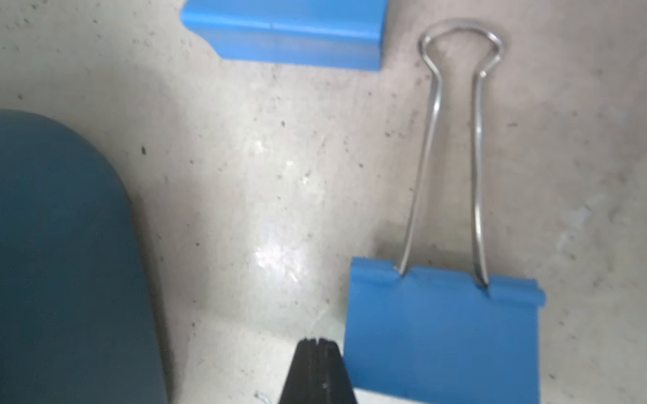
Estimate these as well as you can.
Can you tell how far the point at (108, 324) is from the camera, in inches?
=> Roughly 3.8 inches.
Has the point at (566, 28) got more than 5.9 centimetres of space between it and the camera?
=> Yes
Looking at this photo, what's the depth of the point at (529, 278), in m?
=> I'd say 0.100 metres.
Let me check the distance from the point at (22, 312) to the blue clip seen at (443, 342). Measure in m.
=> It comes to 0.104 metres.
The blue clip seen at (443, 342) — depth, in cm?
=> Around 9.1 centimetres.
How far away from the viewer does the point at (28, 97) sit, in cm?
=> Estimated at 11.9 centimetres.
